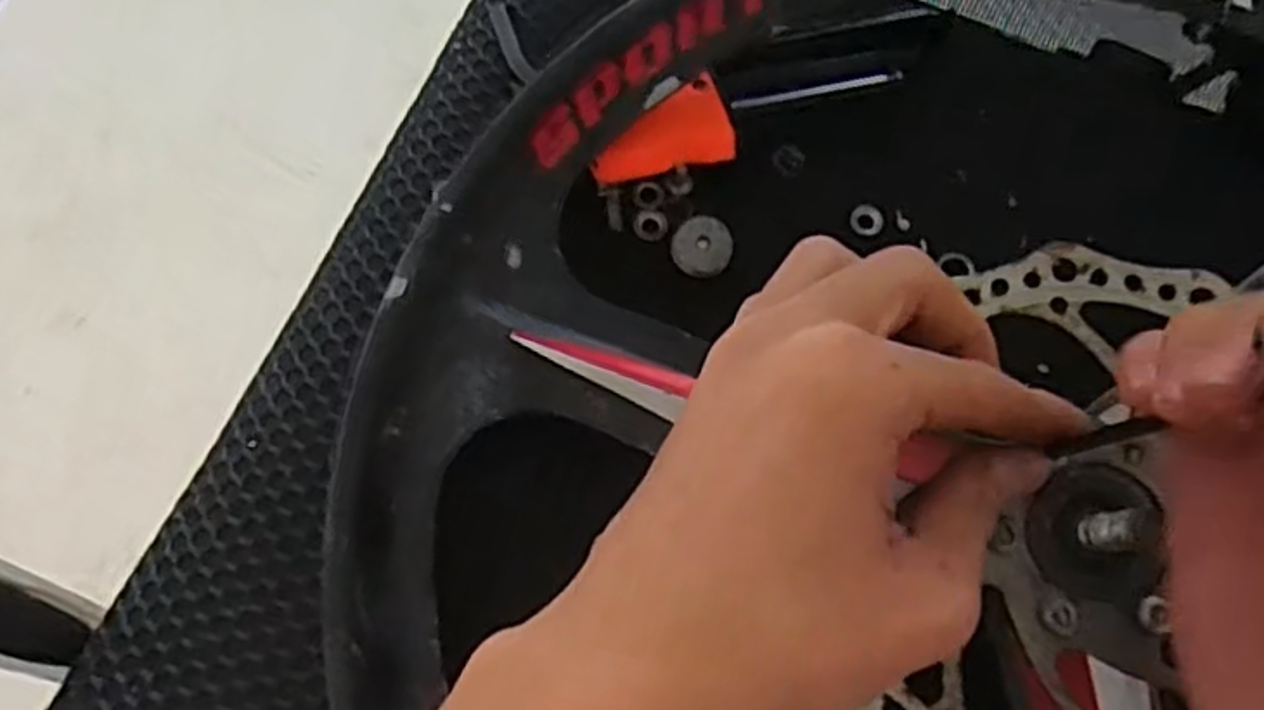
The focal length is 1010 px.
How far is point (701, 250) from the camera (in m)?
0.36
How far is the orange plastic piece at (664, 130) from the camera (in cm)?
35.6
